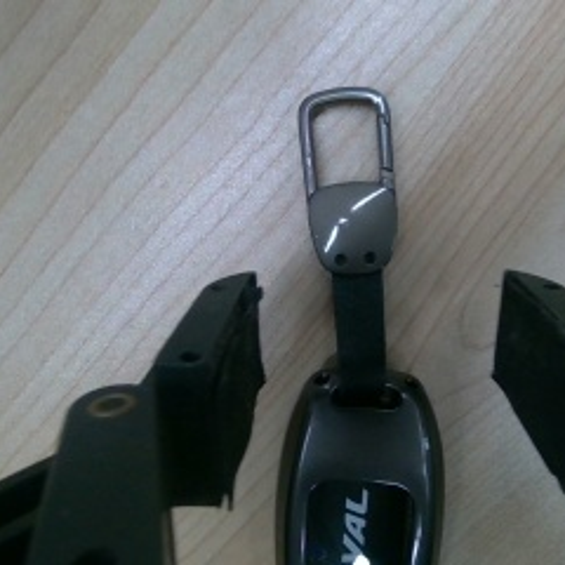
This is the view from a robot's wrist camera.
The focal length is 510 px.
How far from the key fob at (359, 474) is the grey metal carabiner clip at (349, 205)?
[a] 29 mm [b] 134 mm [c] 63 mm
-> c
In the real world, how wide is the grey metal carabiner clip at (349, 205)?
-> 20 mm.
depth of the key fob at (359, 474)
[a] 59 mm [b] 41 mm [c] 84 mm [d] 120 mm
-> d
